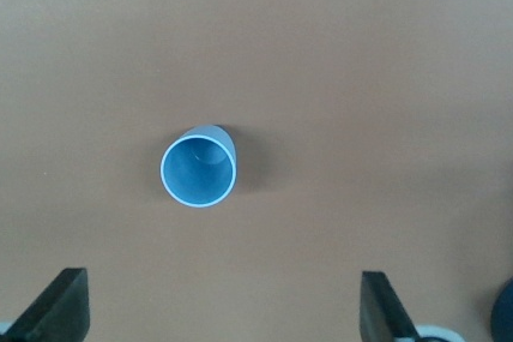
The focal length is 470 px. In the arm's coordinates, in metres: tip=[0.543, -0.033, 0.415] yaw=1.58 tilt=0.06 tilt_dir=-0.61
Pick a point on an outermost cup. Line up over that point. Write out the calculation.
Outermost cup: at (199, 168)
Where the gripper would land: (258, 106)
Offset right in the picture ~ -0.074 m
Offset up in the picture ~ -0.074 m
Picture right, in the arm's axes = (cos(yaw), sin(yaw)) = (cos(1.58), sin(1.58)) = (-0.009, 1.000)
Picture up, in the arm's axes = (-sin(yaw), cos(yaw)) = (-1.000, -0.009)
Move = offset right * picture right + offset up * picture up = -0.074 * (-0.009, 1.000) + (-0.074) * (-1.000, -0.009) = (0.075, -0.073) m
New position = tip + move = (0.543, -0.033) + (0.075, -0.073) = (0.618, -0.106) m
Distance to move = sqrt(0.075**2 + (-0.073)**2) = 0.105 m
Lined up before the move (within 0.02 m)? 0.105 >= 0.02, so no
